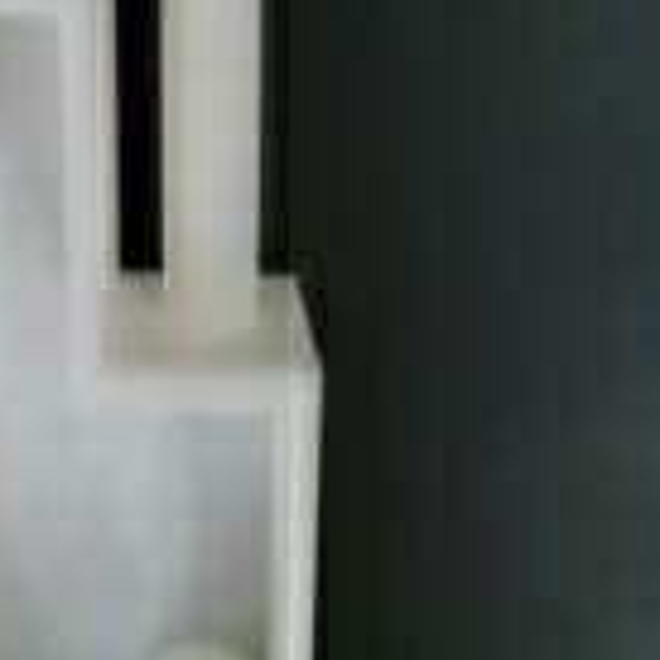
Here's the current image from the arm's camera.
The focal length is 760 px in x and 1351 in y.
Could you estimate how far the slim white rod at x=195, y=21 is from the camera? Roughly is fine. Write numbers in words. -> Eleven centimetres.
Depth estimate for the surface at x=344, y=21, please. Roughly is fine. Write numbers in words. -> Thirteen centimetres.
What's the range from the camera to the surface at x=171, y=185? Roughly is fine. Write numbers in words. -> Eleven centimetres.
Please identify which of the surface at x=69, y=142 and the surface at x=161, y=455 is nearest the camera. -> The surface at x=69, y=142.
